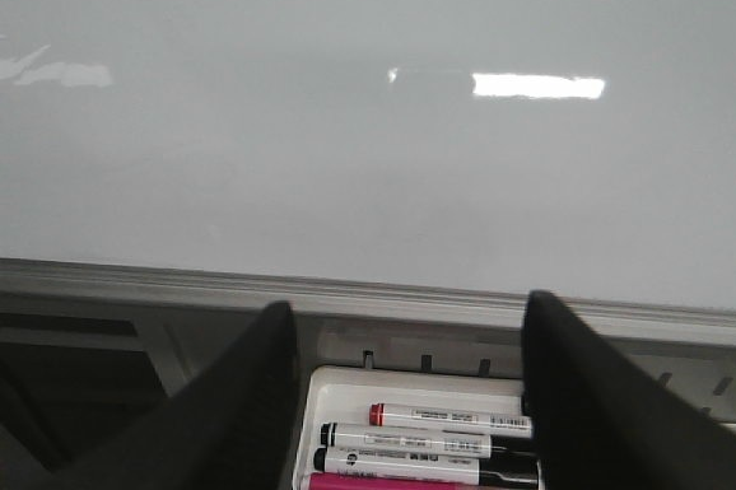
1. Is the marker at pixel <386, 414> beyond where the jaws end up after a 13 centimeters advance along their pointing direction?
Yes.
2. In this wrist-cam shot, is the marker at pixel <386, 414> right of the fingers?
No.
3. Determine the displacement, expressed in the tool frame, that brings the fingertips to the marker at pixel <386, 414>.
Left 1.5 centimeters; down 22.9 centimeters; forward 23.7 centimeters.
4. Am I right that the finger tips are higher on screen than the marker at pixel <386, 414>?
Yes.
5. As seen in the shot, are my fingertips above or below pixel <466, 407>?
Above.
